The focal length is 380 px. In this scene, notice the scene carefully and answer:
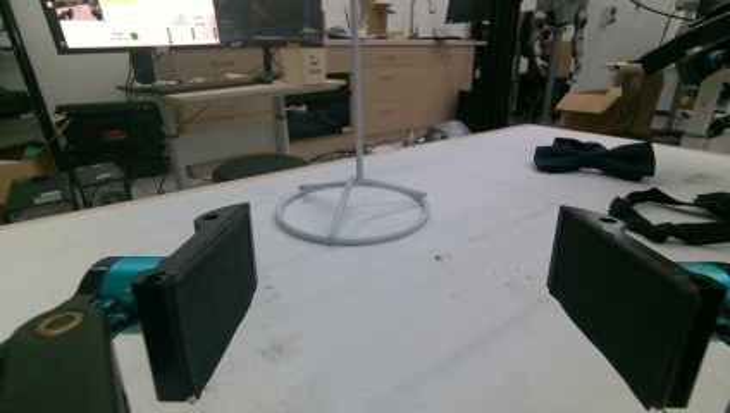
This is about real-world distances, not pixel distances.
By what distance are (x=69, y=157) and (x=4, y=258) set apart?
97.94 inches

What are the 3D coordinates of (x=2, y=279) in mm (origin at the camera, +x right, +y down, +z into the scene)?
(-240, 49, 246)

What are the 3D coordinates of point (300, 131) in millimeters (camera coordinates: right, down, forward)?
(-489, -563, 2820)

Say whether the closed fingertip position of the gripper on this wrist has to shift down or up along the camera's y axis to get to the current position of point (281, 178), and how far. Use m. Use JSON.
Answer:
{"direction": "up", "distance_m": 0.040}

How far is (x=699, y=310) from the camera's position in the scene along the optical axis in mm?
57

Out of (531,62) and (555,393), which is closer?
(555,393)

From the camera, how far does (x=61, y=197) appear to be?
120.4cm

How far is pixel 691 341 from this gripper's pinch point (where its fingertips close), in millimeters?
70

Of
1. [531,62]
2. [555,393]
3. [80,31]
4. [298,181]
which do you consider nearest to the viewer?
[555,393]

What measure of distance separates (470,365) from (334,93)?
2.886m

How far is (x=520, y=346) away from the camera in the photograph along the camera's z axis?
18.2cm

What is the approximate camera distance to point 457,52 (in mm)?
3399

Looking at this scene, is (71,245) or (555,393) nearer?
(555,393)

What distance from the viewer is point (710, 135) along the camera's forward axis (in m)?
1.748

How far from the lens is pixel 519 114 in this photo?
3686mm

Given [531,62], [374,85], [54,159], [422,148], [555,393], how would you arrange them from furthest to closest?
1. [531,62]
2. [374,85]
3. [54,159]
4. [422,148]
5. [555,393]

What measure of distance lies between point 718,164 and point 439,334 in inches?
19.16

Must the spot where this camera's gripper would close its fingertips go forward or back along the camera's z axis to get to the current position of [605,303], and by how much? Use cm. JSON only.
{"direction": "back", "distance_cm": 3.5}

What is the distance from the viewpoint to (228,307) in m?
0.084

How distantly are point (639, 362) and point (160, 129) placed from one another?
2.775 m

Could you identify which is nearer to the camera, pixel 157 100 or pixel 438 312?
pixel 438 312

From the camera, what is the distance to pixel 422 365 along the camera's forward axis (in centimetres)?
17.3

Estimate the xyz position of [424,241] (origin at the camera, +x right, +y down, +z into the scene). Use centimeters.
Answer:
(4.4, 2.7, 28.2)

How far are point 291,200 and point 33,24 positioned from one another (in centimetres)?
277.9

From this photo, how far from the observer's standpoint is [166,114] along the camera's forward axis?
1.594 m

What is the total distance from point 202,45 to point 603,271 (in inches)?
71.94

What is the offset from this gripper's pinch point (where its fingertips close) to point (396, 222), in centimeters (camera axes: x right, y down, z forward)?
(1.7, 0.6, 20.1)
